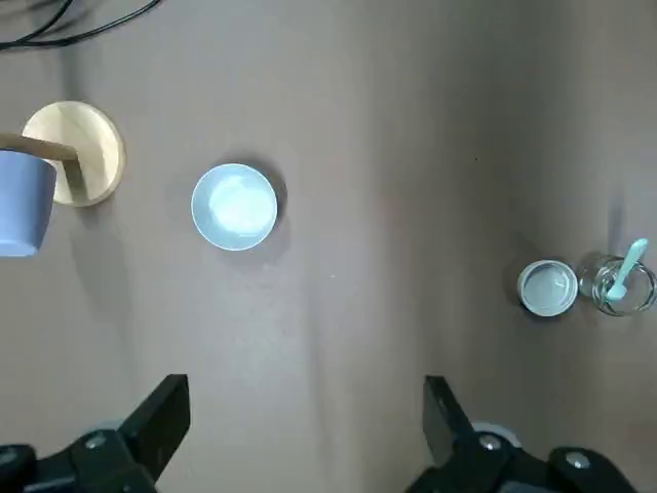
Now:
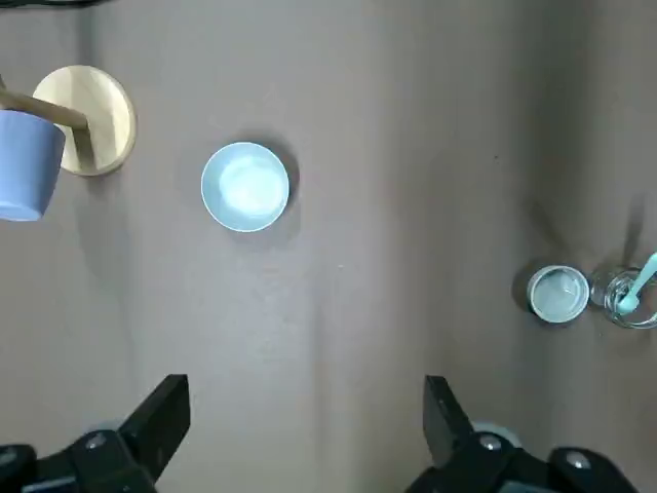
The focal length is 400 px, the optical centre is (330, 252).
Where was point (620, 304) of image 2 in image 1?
[608, 293]
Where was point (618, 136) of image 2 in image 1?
[591, 131]
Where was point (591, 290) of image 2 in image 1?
[580, 281]
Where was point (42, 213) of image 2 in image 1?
[38, 247]
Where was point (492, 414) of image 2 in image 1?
[494, 411]
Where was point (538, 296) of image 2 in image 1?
[528, 291]
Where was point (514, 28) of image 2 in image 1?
[483, 35]
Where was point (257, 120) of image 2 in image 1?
[241, 141]
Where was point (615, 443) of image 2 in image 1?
[617, 430]
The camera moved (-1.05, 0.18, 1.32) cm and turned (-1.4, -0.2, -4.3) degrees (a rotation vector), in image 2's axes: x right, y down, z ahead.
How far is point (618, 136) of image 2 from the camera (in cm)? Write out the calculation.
Same point in image 1: (591, 131)
Lens distortion: small
With the camera's turn undone = (591, 131) rotated by (1.4, 0.2, 4.3) degrees = (604, 140)
Disparity in x = 604 - 618 = -14 px
Pixels from centre = 604 - 330 = 274 px
Depth = (focal length * move right - pixels from centre * move ahead) / disparity = (400 * (-1.05) - 274 * 1.32) / (-14) = (-420 - 361.68) / (-14) = -781.68 / (-14) = 55.8 cm
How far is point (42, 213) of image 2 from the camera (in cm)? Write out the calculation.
Same point in image 1: (38, 247)
Lens distortion: small
With the camera's turn undone = (38, 247) rotated by (1.4, 0.2, 4.3) degrees = (41, 215)
Disparity in y = 215 - 213 = 2 px, too small to triangulate
Depth by eye ~ 44.6 cm
